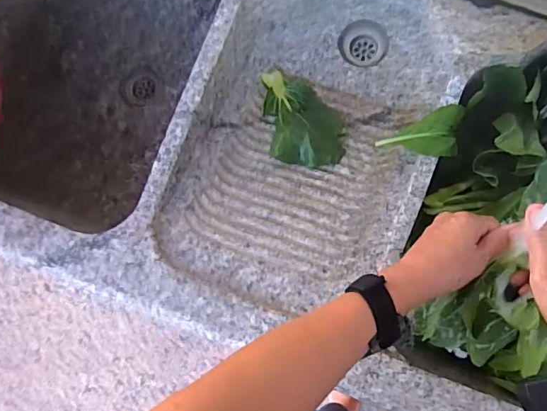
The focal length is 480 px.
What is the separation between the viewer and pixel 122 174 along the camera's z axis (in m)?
0.84

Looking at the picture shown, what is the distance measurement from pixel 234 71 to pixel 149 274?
0.924 feet

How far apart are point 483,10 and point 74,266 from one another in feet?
1.86

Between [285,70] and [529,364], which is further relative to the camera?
[285,70]

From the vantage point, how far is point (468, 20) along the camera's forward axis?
1.781ft

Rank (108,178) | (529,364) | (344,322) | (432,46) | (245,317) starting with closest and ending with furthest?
(344,322)
(529,364)
(245,317)
(432,46)
(108,178)

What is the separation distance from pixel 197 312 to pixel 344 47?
1.335 feet

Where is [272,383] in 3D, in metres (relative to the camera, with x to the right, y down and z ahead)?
(0.001, 0.118, 0.323)

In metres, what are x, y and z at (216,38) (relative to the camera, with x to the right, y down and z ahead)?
(-0.063, -0.202, 0.613)

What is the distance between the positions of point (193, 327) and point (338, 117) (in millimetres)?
319

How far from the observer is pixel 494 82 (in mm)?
581

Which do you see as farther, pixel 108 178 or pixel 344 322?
pixel 108 178

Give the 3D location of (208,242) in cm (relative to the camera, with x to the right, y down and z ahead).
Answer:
(-7.3, 4.5, 60.8)

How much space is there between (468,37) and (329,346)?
40.5cm

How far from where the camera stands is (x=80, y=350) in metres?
1.40

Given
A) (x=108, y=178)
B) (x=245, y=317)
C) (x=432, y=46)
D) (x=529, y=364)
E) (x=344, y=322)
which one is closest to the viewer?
(x=344, y=322)

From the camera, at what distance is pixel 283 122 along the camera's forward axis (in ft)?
2.08

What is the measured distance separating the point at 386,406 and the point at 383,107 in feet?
1.24

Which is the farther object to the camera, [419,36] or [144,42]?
[144,42]

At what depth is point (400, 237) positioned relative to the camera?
0.55 meters

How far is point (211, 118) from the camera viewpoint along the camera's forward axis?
653 millimetres

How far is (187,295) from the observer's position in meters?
0.58

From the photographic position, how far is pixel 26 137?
2.854ft
